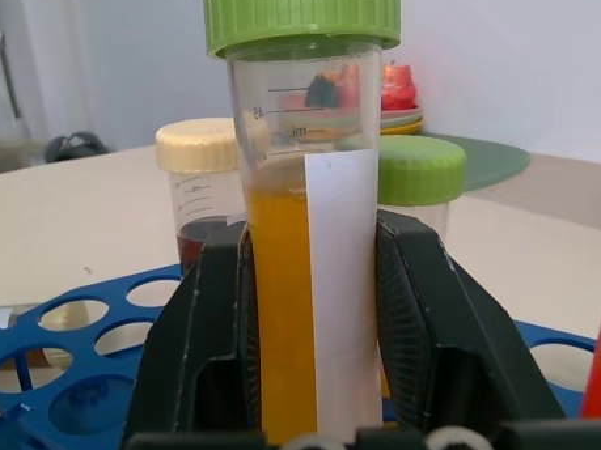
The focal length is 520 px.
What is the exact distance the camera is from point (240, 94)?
0.285ft

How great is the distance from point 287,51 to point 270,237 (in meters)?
0.029

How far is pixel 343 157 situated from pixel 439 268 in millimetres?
23

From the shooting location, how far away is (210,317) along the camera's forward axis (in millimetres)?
69

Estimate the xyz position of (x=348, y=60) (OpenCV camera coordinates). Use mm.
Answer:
(7, -26, 82)

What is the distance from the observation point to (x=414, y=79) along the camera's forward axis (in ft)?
2.276

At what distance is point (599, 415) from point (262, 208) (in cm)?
8.9

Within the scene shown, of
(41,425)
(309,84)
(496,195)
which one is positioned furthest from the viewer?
(496,195)

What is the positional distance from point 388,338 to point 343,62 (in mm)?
45

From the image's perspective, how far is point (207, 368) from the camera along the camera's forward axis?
0.064 metres

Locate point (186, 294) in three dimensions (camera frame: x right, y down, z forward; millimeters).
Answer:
(-16, 10, 73)

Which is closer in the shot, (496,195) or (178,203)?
(178,203)

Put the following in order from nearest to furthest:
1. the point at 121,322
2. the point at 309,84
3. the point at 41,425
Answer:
the point at 309,84
the point at 41,425
the point at 121,322

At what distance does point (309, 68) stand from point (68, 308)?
0.169 m

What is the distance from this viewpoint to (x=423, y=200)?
4.33 inches

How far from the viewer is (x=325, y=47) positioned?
80 millimetres

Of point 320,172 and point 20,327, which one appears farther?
point 20,327

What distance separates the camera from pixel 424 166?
108 mm

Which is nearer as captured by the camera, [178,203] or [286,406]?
[286,406]

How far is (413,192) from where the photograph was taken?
10.9cm

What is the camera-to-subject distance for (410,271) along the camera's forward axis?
77 mm

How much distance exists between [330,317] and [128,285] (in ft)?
0.475

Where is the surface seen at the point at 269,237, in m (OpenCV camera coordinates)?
(-0.005, 0.002, 0.086)
